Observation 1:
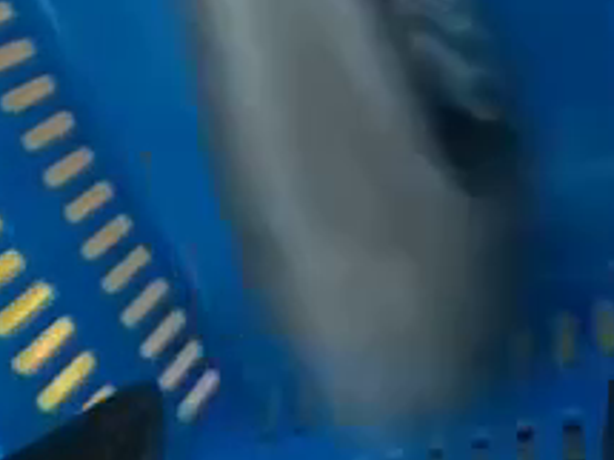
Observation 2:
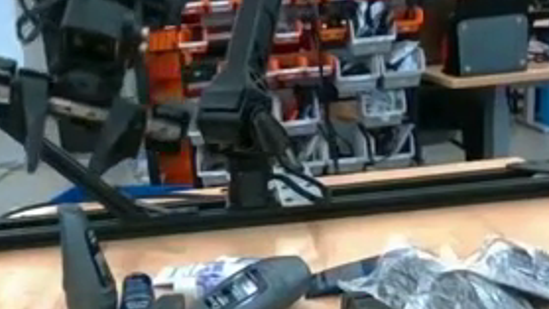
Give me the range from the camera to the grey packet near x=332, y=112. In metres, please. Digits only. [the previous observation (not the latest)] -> 0.136
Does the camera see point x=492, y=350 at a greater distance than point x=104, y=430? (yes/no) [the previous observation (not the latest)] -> Yes
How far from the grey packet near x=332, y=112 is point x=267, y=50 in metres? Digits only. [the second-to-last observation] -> 0.013
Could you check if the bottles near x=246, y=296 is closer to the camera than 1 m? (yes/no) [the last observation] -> Yes
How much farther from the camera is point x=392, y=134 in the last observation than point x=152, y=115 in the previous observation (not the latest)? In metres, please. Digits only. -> 2.291
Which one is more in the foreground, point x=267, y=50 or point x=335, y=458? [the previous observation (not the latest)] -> point x=267, y=50
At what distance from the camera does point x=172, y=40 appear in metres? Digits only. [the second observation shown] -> 2.499
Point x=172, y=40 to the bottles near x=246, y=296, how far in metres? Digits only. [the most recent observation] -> 2.100
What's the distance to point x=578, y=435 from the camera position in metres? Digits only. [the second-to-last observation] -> 0.138
